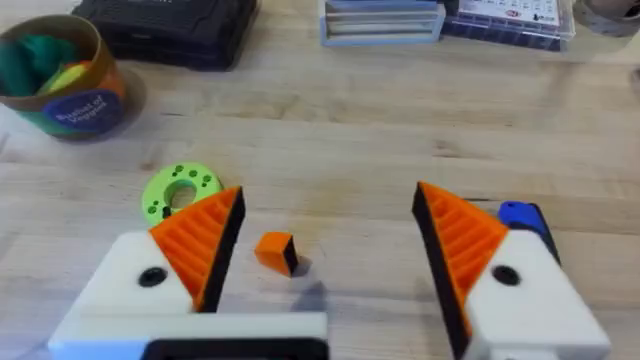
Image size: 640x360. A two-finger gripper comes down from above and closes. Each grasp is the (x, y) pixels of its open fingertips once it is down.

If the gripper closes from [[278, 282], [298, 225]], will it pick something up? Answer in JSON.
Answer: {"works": true}

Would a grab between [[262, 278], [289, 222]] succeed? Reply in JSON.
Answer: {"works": true}

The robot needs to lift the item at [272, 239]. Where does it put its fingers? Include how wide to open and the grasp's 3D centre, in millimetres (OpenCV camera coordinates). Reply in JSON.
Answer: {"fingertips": [[265, 269], [285, 229]], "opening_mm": 44, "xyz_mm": [-48, 74, 360]}

